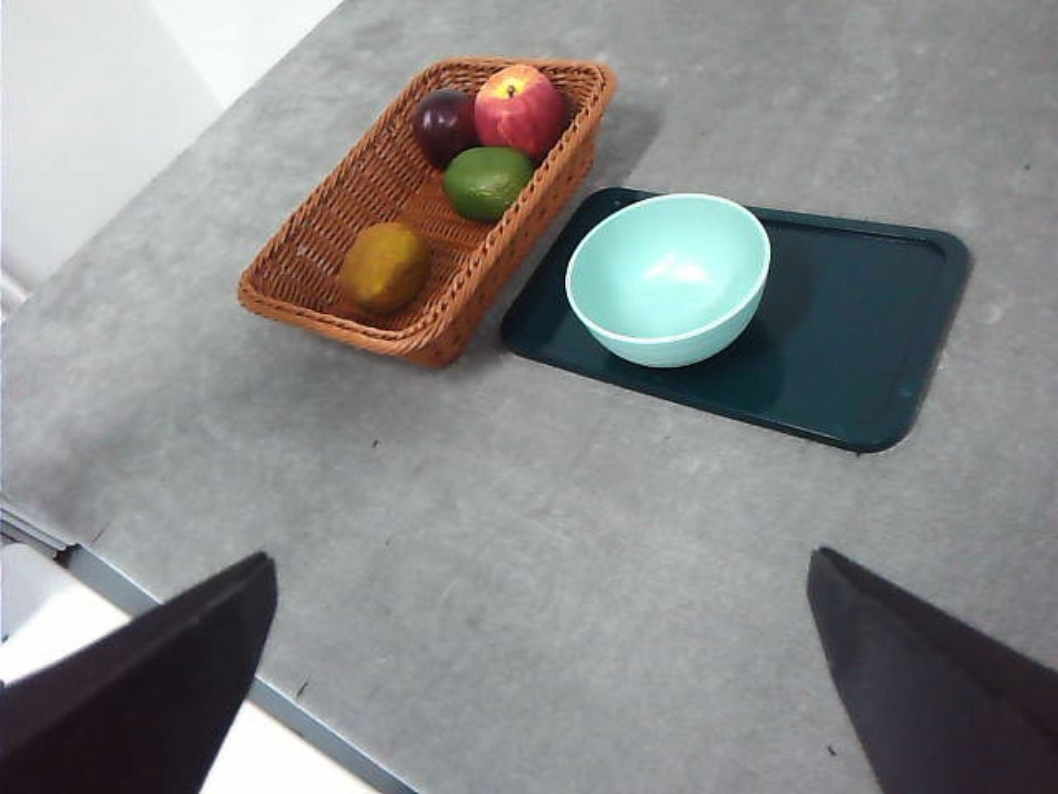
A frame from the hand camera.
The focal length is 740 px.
| the fruit located at <386, 267> width estimate (mm) | 59 |
| the basket located at <331, 215> vs the desk located at <548, 564> nearer | desk |
| camera range to the bowl located at <668, 277> (mm) | 492 |
| farther one between the fruit located at <386, 267> and the tray located at <862, 333> | fruit |
| straight-line distance the tray located at <862, 333> to the desk located at <548, 564> (mm) | 226 |
